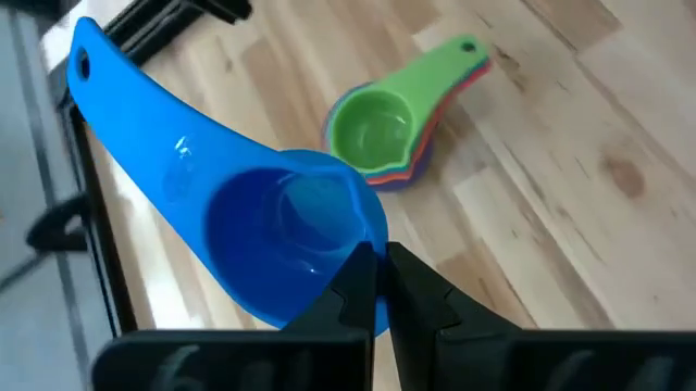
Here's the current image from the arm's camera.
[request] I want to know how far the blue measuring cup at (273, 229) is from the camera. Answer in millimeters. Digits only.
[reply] 129
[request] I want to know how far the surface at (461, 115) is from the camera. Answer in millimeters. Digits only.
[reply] 304
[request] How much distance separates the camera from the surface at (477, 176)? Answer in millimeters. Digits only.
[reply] 291
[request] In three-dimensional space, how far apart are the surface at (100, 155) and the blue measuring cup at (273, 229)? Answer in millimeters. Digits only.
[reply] 448
